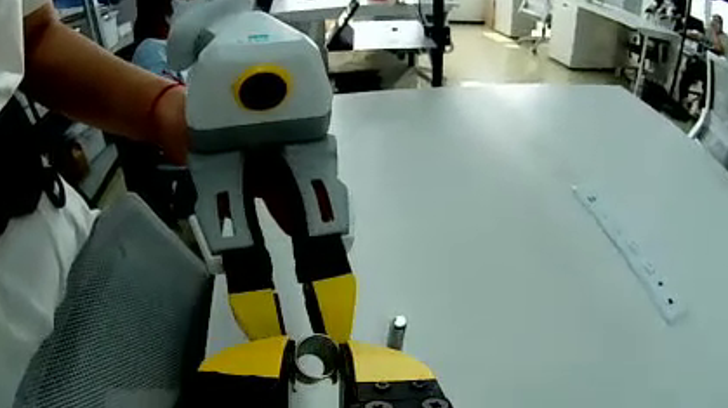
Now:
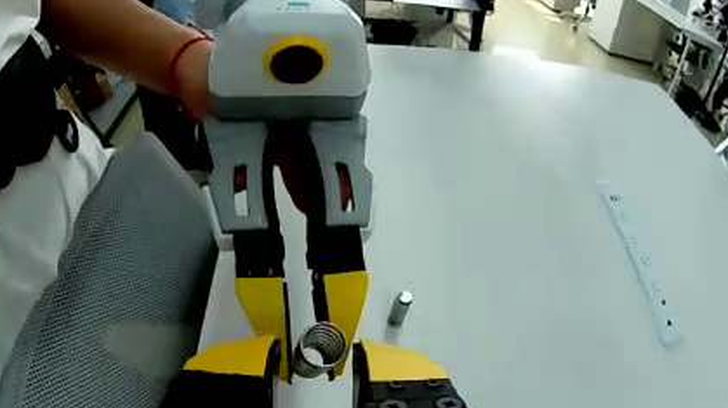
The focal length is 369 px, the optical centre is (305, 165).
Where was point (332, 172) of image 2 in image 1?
[309, 189]
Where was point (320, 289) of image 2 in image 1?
[312, 298]
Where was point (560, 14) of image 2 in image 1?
[518, 40]
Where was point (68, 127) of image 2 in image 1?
[54, 185]
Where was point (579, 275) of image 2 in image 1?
[570, 274]
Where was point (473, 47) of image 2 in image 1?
[436, 84]
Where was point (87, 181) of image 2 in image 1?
[76, 239]
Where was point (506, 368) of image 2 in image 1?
[514, 374]
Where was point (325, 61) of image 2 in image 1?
[289, 85]
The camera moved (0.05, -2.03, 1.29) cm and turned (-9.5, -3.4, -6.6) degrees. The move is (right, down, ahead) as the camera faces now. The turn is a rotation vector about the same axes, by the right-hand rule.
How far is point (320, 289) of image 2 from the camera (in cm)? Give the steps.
In image 1: (312, 298)
Lens distortion: small
Without the rotation = (312, 298) rotated by (9.5, 3.4, 6.6) degrees = (322, 234)
Shift in y = 234 - 289 = -55 px
Pixels from centre = 234 - 165 = 69 px
Depth = (focal length * move down - pixels from centre * move ahead) / shift = (369 * (-2.03) - 69 * 1.29) / (-55) = (-749.07 - 89.01) / (-55) = -838.08 / (-55) = 15.2 cm
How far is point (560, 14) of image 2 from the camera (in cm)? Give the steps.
In image 1: (518, 40)
Lens distortion: too large to triangulate
Depth ≈ 333.7 cm
